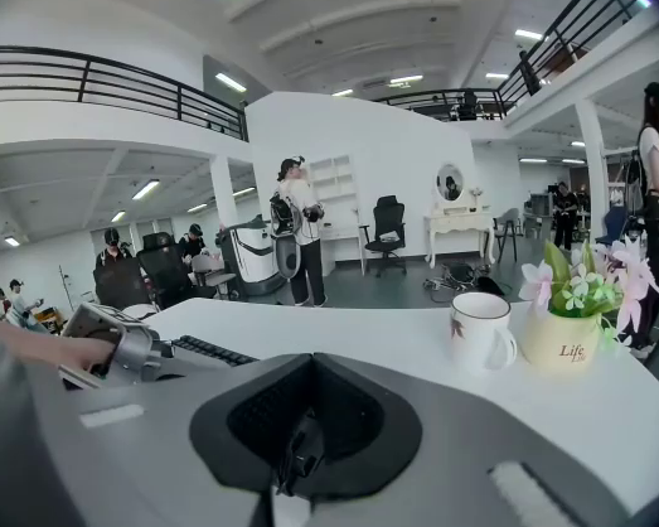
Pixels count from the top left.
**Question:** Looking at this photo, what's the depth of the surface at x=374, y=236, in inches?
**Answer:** About 119.8 in.

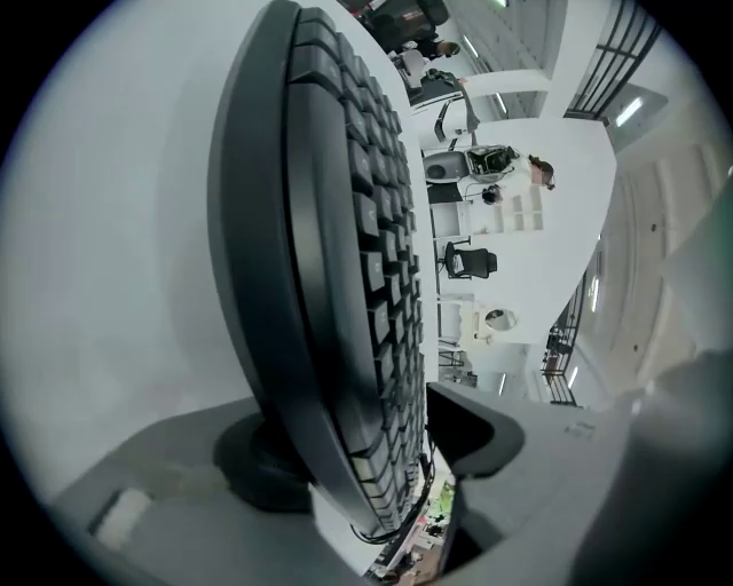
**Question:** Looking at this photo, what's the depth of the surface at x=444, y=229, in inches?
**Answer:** About 110.2 in.

